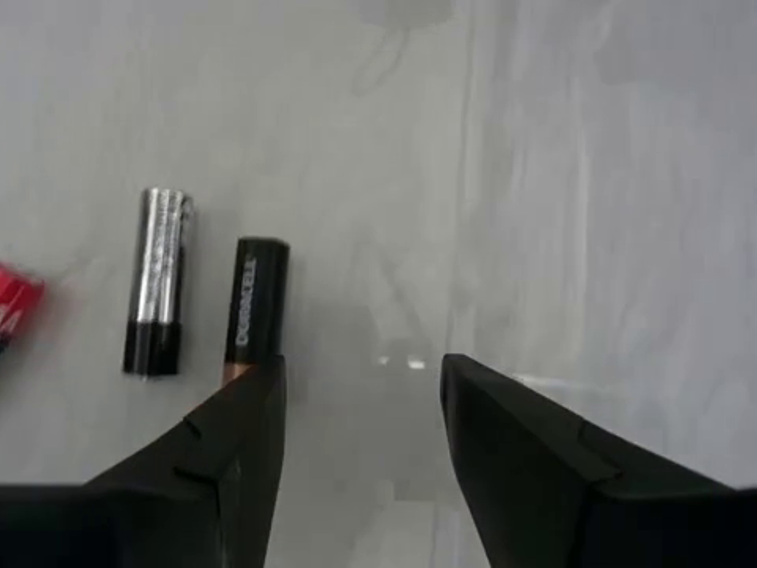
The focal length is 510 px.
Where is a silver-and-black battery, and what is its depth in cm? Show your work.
Pixel: (153, 341)
Endpoints: (149, 376), (170, 190)
Span in the image = sqrt((170 - 149)^2 + (376 - 190)^2) = 187 px
True span ≈ 4.8 cm
Depth = focal length * true span / span in the image = 510 * 4.8 / 187 = 13.1 cm
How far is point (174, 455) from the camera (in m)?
0.064
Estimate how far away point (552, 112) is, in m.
0.148
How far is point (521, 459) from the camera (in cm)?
7.2
